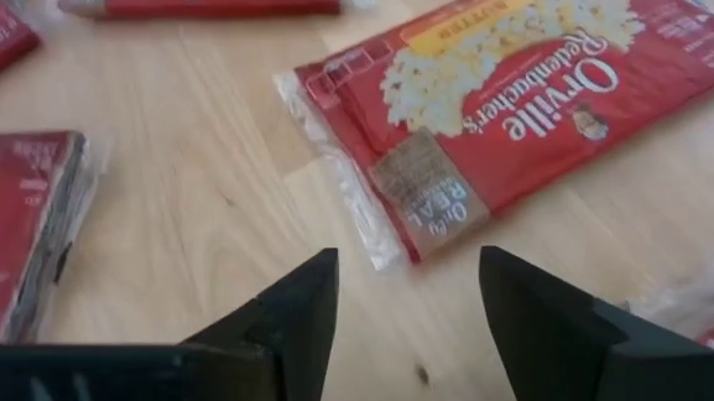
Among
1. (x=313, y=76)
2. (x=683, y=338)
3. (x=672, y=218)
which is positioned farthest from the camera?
(x=313, y=76)

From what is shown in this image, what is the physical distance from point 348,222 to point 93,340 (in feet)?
0.32

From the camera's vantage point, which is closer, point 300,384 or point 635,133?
point 300,384

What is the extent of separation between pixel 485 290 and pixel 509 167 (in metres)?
0.05

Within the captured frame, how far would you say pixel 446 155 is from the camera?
13.8cm

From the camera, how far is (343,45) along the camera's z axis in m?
0.19

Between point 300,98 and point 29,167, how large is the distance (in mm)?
109

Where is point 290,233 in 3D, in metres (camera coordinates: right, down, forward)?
(-0.025, 0.012, 0.149)

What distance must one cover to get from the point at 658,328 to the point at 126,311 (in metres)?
0.15

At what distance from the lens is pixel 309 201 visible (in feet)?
0.50

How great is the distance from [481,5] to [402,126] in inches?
2.94

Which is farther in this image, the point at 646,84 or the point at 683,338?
the point at 646,84

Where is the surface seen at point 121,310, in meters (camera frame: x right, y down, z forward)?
(-0.083, 0.039, 0.144)

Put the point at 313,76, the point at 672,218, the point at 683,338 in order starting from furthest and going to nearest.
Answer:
the point at 313,76 > the point at 672,218 > the point at 683,338

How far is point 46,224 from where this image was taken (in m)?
0.15

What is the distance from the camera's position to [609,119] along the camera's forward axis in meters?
0.14

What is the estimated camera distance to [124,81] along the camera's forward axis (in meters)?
0.20

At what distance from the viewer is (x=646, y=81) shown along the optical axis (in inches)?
5.60

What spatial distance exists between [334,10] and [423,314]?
0.500ft

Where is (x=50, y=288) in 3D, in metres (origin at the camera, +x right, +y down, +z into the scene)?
(-0.110, 0.032, 0.146)

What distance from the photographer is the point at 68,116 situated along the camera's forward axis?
19.1 centimetres

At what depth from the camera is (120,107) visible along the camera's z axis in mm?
190

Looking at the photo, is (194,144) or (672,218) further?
(194,144)
